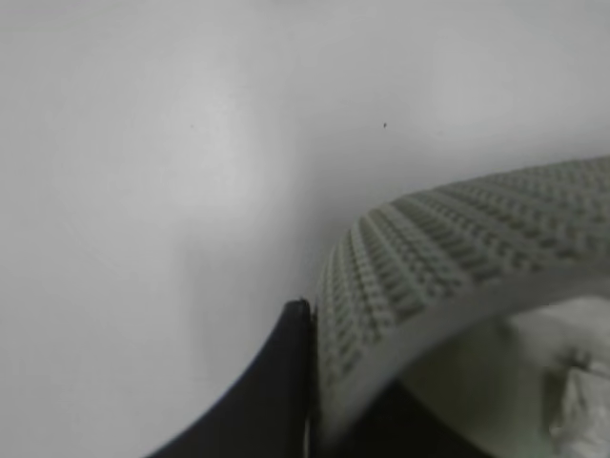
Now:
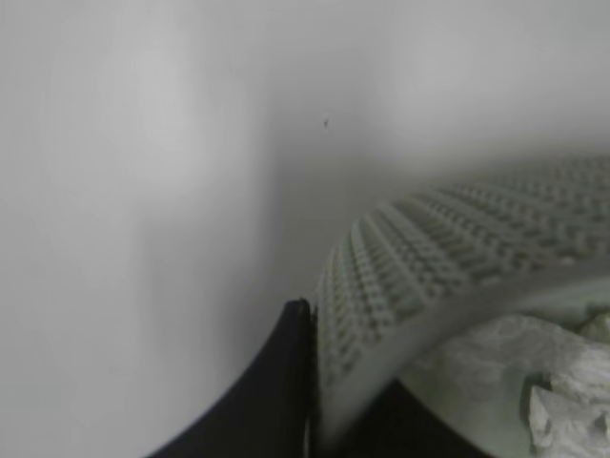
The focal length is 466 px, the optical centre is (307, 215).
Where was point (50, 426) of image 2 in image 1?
[162, 429]
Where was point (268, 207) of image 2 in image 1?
[341, 202]
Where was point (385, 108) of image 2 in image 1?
[440, 99]
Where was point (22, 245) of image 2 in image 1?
[132, 258]
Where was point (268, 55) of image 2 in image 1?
[328, 67]
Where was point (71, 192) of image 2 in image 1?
[170, 206]
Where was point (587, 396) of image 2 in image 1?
out of view
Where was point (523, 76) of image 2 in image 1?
[568, 53]
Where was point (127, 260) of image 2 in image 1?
[221, 263]
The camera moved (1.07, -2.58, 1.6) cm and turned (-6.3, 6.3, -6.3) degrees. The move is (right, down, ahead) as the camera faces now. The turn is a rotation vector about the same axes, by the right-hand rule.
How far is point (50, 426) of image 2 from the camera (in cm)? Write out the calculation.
Same point in image 1: (162, 429)
Lens distortion: small
With the camera's turn undone = (162, 429) rotated by (6.3, -6.3, 6.3) degrees = (91, 358)
Parallax in y = 358 - 426 = -68 px
Pixels from centre = 358 - 215 = 143 px
Depth = (focal length × move down - pixels from centre × move ahead) / parallax = (466 × (-2.58) - 143 × 1.6) / (-68) = (-1202.28 - 228.8) / (-68) = -1431.08 / (-68) = 21.0 cm
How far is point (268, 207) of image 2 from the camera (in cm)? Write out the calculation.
Same point in image 1: (341, 202)
Lens distortion: small
With the camera's turn undone = (341, 202) rotated by (6.3, -6.3, 6.3) degrees = (294, 152)
Parallax in y = 152 - 207 = -55 px
Pixels from centre = 152 - 215 = -63 px
Depth = (focal length × move down - pixels from centre × move ahead) / parallax = (466 × (-2.58) - (-63) × 1.6) / (-55) = (-1202.28 - (-100.8)) / (-55) = -1101.48 / (-55) = 20.0 cm
